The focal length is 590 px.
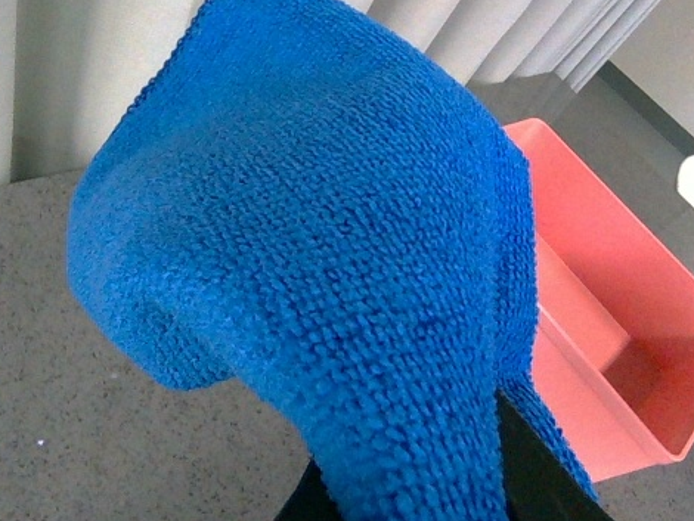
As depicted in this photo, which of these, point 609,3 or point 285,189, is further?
point 609,3

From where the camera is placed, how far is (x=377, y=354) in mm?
69

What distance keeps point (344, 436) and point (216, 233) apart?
3.2 centimetres

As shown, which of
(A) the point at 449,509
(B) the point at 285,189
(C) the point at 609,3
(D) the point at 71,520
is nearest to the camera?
(A) the point at 449,509

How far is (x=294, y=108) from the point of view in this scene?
108 mm

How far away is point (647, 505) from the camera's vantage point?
0.210ft

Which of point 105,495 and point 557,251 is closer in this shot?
point 105,495

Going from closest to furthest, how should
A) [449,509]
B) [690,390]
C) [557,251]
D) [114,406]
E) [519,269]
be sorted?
[449,509] < [519,269] < [114,406] < [690,390] < [557,251]

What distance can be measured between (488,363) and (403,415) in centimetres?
1.8

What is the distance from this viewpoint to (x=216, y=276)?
7.5cm

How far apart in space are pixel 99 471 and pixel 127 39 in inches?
11.26

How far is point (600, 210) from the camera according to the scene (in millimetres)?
602

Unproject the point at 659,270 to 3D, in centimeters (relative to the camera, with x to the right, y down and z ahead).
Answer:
(31.0, 1.0, 57.8)

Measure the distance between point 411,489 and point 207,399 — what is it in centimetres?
37.9

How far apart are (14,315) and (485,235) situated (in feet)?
1.313

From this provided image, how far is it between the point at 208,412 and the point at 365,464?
373 mm

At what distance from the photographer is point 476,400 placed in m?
0.073

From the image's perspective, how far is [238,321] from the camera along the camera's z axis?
0.072 m

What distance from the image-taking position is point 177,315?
0.082 meters

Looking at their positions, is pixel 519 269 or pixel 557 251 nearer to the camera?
pixel 519 269

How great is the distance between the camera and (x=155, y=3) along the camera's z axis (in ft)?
1.263

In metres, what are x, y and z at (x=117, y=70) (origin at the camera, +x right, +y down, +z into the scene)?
(-0.168, -0.139, 0.427)

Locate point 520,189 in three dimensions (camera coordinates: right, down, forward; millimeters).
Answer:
(35, -14, 118)
